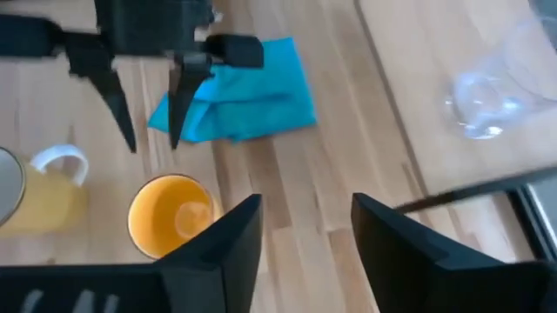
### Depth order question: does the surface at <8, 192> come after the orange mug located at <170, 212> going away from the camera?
No

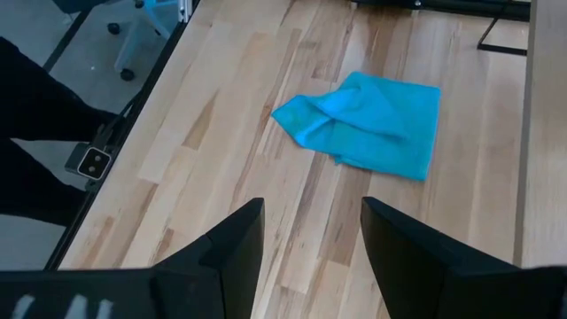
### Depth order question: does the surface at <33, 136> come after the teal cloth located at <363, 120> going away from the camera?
Yes

